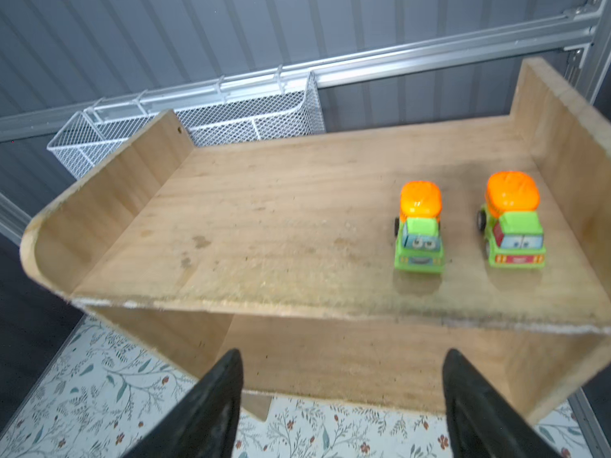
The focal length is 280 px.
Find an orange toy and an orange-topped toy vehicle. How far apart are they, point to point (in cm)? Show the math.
Orange toy: at (421, 195), depth ≈ 17.2 cm
Orange-topped toy vehicle: at (508, 220), depth ≈ 15.4 cm
Difference across the image ≈ 4.6 cm
Depth difference = 17.2 − 15.4 = 1.8 cm
Straight-line distance = √(difference across the image² + depth difference²) = √(4.6² + 1.8²) = 4.9 cm
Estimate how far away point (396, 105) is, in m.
0.454
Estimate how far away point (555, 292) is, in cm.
15.2
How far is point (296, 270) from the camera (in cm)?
19.5
